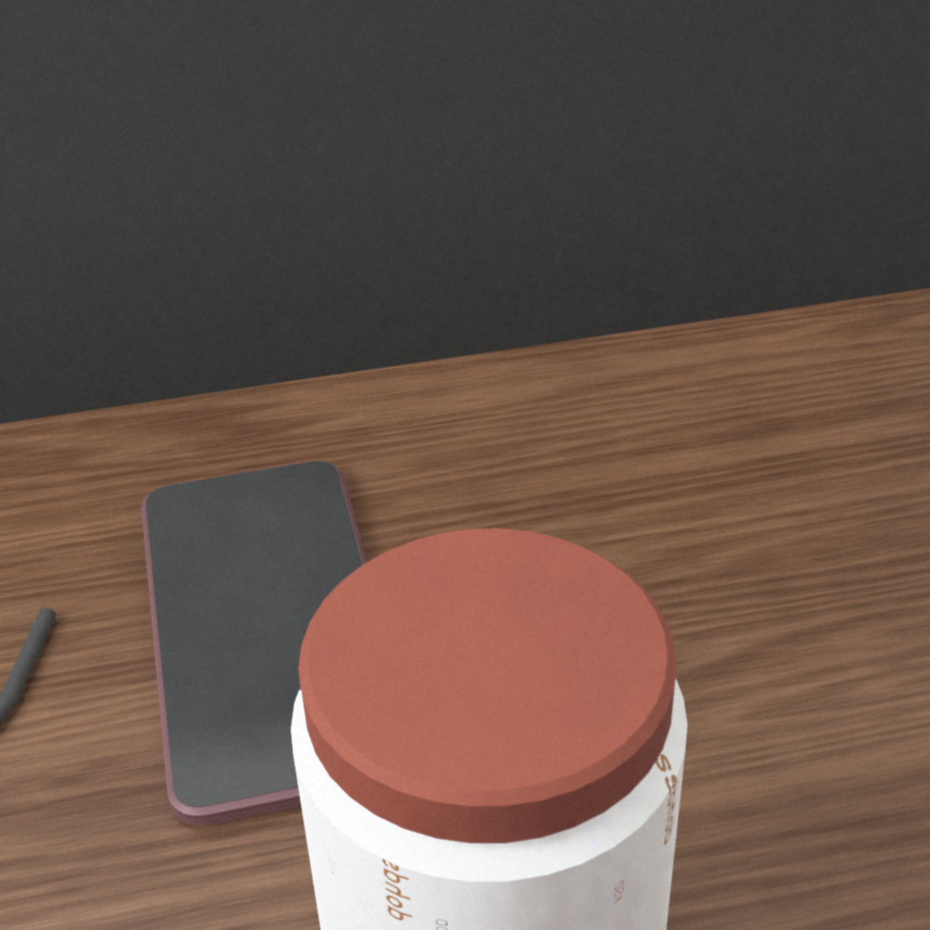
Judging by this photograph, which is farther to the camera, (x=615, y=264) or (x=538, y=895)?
(x=615, y=264)

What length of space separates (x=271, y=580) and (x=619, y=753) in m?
0.26

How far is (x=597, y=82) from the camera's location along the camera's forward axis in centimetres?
81.3

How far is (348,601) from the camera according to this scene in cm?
29.7

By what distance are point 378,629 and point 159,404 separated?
33.6 centimetres

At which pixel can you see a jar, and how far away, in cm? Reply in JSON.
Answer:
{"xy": [489, 740], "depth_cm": 26.7}

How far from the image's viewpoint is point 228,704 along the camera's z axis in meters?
0.46

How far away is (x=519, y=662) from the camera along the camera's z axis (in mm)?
282

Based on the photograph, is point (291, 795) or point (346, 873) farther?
point (291, 795)

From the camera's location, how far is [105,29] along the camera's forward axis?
0.73 m

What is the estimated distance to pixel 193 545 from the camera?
520mm

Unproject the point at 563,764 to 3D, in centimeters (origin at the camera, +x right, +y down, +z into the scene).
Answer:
(1.8, 5.5, 26.2)

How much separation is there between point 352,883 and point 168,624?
22.0cm

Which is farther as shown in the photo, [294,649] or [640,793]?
[294,649]

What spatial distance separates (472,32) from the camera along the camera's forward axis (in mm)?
778

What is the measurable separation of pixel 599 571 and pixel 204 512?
26.3 centimetres

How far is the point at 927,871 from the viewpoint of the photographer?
0.41 m

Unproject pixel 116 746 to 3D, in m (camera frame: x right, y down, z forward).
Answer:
(-0.111, 0.090, 0.458)
